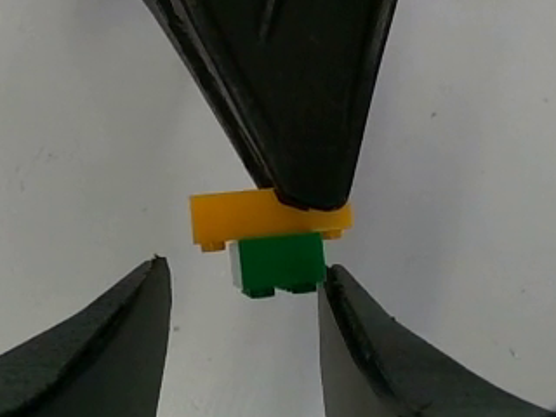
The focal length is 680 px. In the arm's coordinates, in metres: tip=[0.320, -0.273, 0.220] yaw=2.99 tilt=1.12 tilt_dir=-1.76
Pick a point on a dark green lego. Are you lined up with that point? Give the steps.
Dark green lego: pixel (289, 261)
Spot straight below the gripper: (241, 276)
Gap right in the image ≈ 0.008 m
Gap up in the image ≈ 0.000 m
Image right, in the arm's axes = (cos(yaw), sin(yaw)) = (cos(2.99), sin(2.99)) = (-0.989, 0.151)
Image up, in the arm's axes = (-sin(yaw), cos(yaw)) = (-0.151, -0.989)
Move = gap right × image right + gap up × image up = 0.008 × (-0.989, 0.151) + 0.000 × (-0.151, -0.989) = (-0.008, 0.001) m
Goal = tip + move = (0.320, -0.273) + (-0.008, 0.001) = (0.312, -0.272) m
Length of the move = √((-0.008)² + 0.001²) = 0.008 m
Lined up (within 0.02 m)? 0.008 < 0.02, so yes
